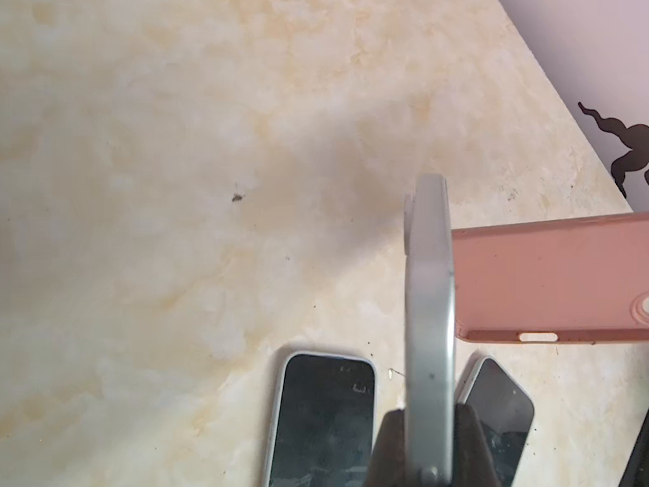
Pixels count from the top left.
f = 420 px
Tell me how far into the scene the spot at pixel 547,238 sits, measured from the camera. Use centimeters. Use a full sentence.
The spot at pixel 547,238 sits 20.2 centimeters from the camera.
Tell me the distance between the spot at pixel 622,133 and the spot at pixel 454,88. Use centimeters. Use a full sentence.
The direct distance between the spot at pixel 622,133 and the spot at pixel 454,88 works out to 36.9 centimeters.
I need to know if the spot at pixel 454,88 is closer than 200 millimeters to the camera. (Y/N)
N.
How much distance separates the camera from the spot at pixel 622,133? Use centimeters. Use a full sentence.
In camera coordinates, the spot at pixel 622,133 has a depth of 63.2 centimeters.
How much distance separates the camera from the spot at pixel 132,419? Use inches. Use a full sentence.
The estimated depth of the spot at pixel 132,419 from the camera is 11.3 inches.
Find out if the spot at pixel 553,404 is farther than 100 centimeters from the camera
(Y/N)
N.
